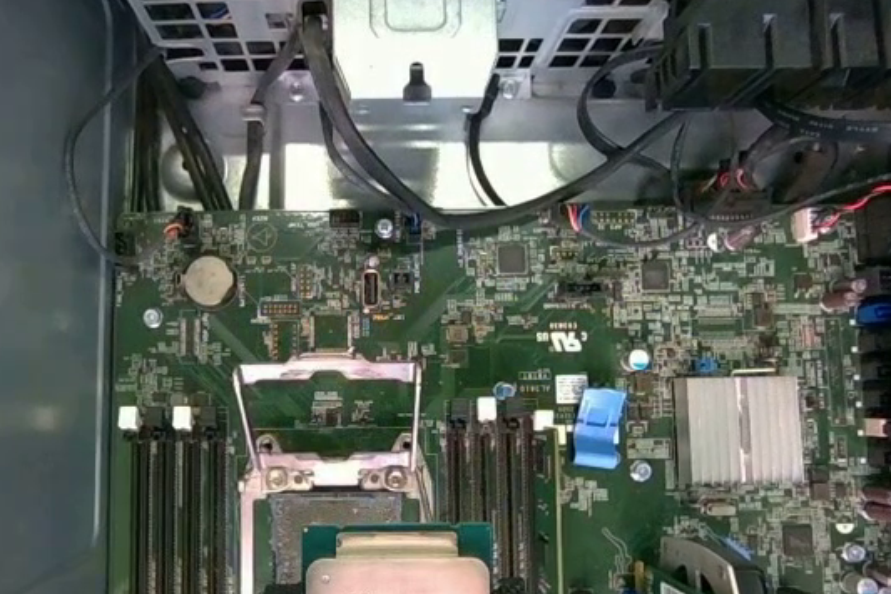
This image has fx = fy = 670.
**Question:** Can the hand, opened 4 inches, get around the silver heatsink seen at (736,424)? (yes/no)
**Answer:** yes

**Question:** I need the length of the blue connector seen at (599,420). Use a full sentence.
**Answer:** Based on the photo, the length of the blue connector seen at (599,420) is estimated at 1.2 inches.

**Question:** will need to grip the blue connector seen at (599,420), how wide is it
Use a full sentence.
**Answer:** The span of the blue connector seen at (599,420) from edge to edge is 0.7 inches.

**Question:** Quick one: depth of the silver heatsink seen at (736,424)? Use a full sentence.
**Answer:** The silver heatsink seen at (736,424) sits 10.0 inches from the camera.

